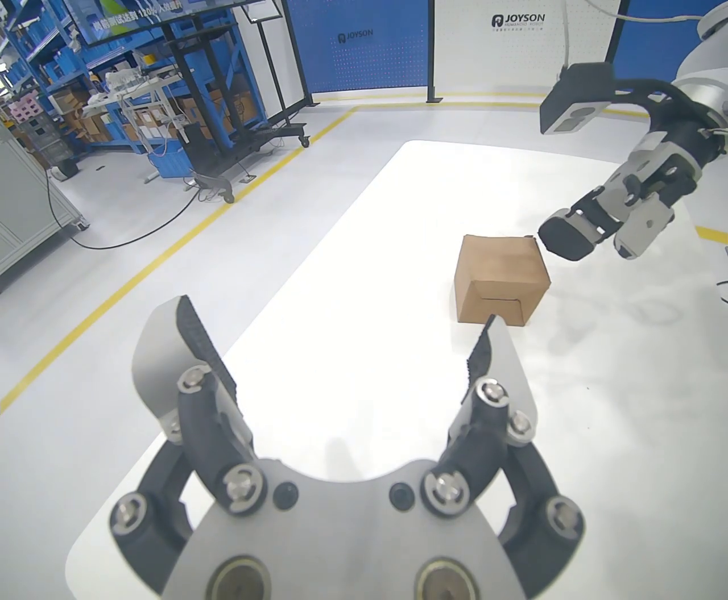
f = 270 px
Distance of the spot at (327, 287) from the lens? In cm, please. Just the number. 42.9
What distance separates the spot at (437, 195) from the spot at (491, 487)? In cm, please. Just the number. 50.3
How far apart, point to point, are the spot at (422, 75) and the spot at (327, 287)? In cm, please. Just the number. 321.0
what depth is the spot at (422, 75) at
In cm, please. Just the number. 258.6
